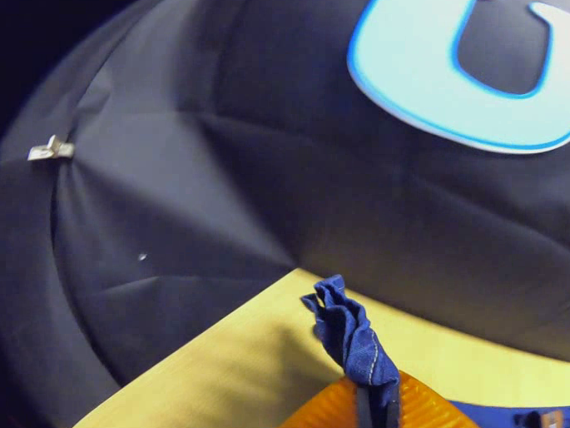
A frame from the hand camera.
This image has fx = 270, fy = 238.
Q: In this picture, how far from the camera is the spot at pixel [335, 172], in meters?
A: 0.349 meters.
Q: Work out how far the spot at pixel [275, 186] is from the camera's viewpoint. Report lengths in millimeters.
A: 419 millimeters.
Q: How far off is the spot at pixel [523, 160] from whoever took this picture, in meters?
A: 0.197 meters.
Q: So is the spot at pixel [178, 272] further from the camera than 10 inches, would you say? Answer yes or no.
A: Yes.
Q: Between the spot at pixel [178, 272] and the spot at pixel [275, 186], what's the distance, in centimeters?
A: 26.2 centimeters.
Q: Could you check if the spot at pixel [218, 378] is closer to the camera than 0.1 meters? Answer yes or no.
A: No.
